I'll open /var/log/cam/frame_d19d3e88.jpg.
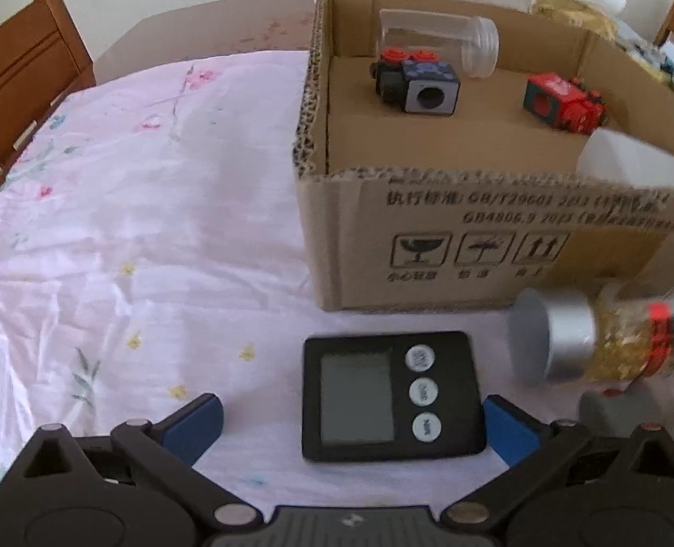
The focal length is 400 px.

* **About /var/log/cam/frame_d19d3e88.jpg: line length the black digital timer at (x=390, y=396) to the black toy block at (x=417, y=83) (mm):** 181
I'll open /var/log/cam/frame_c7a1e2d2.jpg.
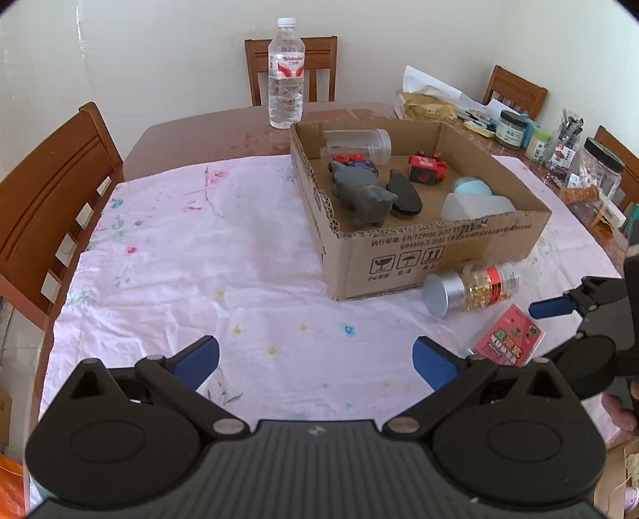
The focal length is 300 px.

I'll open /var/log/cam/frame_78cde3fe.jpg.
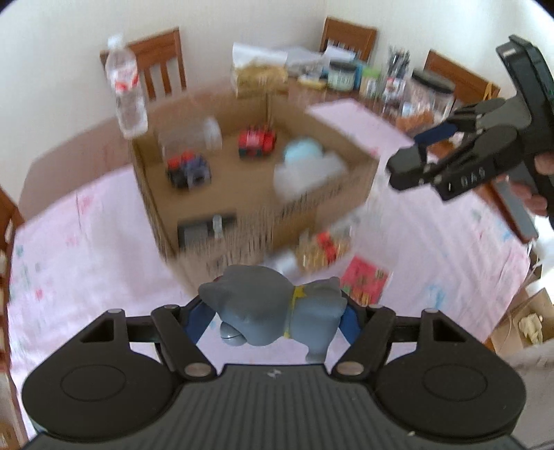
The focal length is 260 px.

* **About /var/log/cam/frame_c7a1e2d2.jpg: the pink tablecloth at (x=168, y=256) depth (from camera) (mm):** 283
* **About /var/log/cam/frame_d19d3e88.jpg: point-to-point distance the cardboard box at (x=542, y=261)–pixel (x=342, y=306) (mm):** 83
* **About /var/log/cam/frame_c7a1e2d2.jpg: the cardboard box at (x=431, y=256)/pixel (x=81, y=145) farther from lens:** pixel (x=81, y=145)
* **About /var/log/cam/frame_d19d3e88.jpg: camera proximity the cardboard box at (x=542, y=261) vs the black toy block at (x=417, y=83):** cardboard box
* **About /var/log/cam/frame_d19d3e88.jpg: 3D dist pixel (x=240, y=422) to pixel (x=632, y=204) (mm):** 168
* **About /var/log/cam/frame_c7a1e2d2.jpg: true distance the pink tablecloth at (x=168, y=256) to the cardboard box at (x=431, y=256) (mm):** 255
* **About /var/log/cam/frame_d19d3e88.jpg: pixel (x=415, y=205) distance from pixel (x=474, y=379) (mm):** 72
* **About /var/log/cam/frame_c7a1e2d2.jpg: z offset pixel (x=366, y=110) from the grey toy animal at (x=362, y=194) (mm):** 337
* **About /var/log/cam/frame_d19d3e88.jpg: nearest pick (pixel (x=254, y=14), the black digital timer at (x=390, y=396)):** black digital timer at (x=390, y=396)
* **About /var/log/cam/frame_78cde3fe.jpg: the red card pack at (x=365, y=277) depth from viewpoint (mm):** 252
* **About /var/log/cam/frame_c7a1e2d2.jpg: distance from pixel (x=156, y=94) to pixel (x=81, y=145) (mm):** 854
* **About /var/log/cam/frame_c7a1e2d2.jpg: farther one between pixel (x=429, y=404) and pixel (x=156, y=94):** pixel (x=156, y=94)
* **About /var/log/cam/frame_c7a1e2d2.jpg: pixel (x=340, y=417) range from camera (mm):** 189
